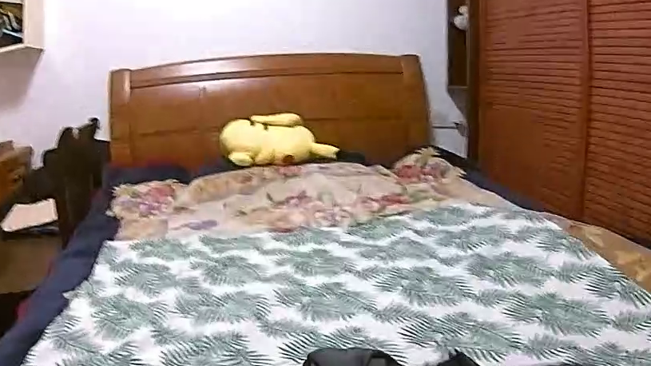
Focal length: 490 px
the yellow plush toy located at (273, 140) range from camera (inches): 76.5
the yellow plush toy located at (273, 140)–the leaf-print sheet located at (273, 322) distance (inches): 47.9
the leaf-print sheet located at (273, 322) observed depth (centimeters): 87.9
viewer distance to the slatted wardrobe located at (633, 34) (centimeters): 109.1
